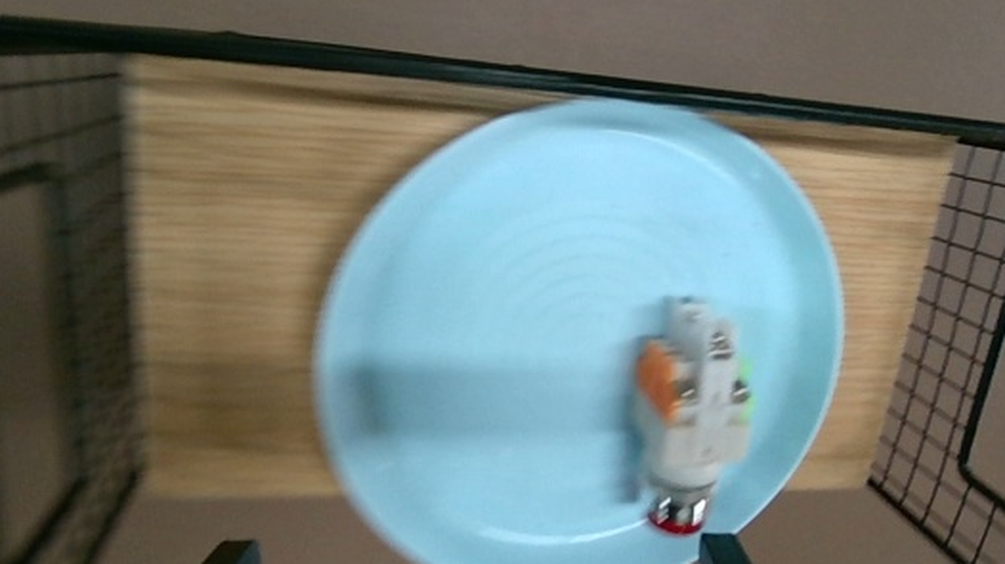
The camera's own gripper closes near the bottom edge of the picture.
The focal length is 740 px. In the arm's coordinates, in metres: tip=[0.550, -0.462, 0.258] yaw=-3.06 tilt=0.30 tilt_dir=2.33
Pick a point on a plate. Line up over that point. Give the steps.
Plate: at (501, 285)
Where the gripper would land: (444, 356)
Gap right in the image ≈ 0.022 m
Gap up in the image ≈ 0.024 m
Image right, in the arm's axes = (cos(yaw), sin(yaw)) = (cos(-3.06), sin(-3.06)) = (-0.997, -0.082)
Image up, in the arm's axes = (-sin(yaw), cos(yaw)) = (0.082, -0.997)
Move = gap right × image right + gap up × image up = 0.022 × (-0.997, -0.082) + 0.024 × (0.082, -0.997) = (-0.020, -0.026) m
Target = tip + move = (0.550, -0.462) + (-0.020, -0.026) = (0.530, -0.488) m
Distance to move = √((-0.020)² + (-0.026)²) = 0.033 m
Lined up before moving (within 0.02 m)? 0.033 ≥ 0.02, so no
